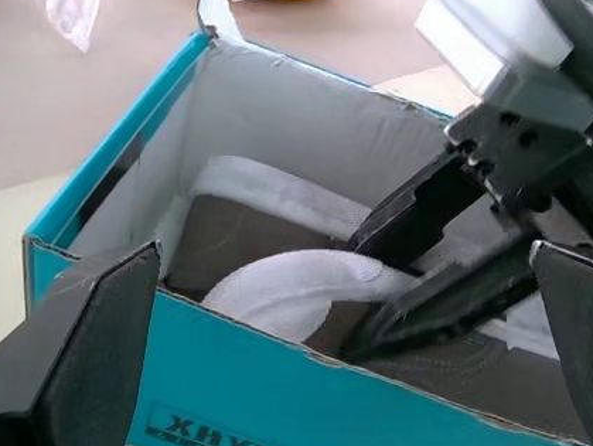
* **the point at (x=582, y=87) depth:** 12.4 cm.
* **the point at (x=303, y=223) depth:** 24.2 cm.
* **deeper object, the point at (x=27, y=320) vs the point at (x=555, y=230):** The point at (x=555, y=230).
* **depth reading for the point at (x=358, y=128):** 25.0 cm.
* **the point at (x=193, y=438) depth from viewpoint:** 17.7 cm.
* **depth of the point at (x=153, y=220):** 23.4 cm.
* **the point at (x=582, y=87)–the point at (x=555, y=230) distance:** 5.0 cm.
